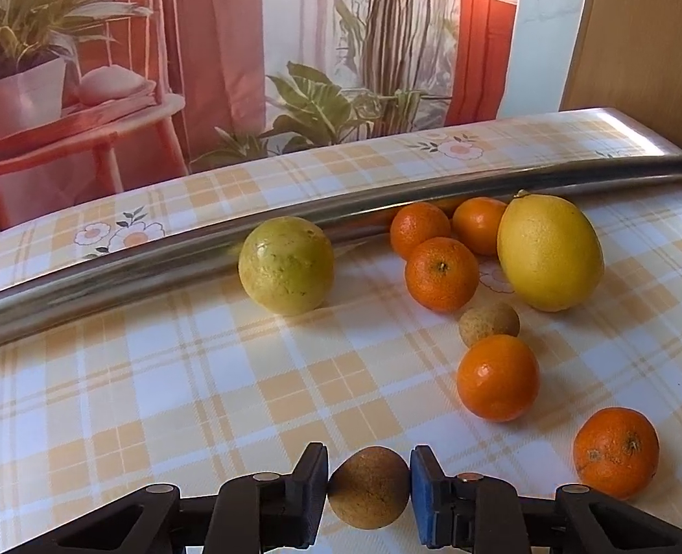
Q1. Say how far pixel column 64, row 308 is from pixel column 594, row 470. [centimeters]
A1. 26.5 centimeters

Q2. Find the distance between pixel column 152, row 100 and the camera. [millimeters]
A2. 581 millimeters

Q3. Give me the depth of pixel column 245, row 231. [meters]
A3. 0.255 meters

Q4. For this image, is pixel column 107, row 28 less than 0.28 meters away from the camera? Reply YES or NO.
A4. NO

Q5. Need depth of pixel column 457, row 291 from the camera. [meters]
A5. 0.232 meters

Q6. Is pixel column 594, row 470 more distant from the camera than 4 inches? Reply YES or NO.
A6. YES

